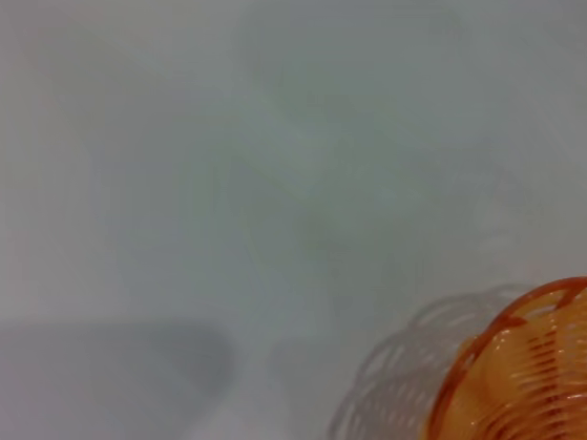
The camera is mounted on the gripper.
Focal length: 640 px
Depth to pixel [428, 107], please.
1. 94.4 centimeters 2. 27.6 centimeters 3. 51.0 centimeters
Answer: 2
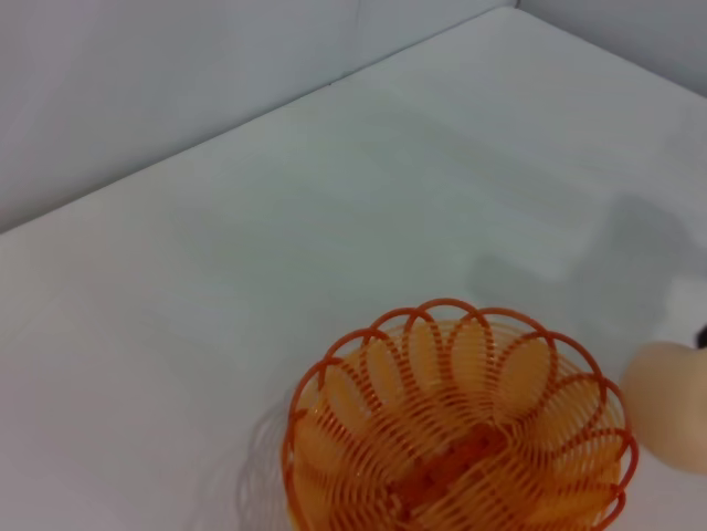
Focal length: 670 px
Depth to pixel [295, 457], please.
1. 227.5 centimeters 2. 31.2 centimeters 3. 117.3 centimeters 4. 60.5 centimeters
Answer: 2
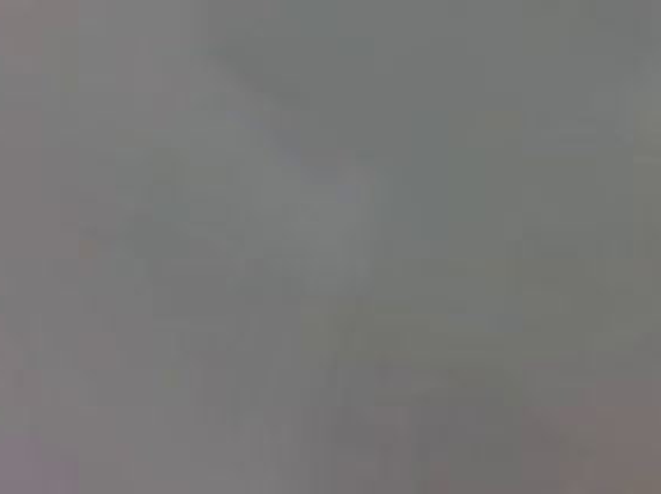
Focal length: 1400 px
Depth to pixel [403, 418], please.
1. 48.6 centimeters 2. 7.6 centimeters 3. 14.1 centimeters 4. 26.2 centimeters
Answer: 4
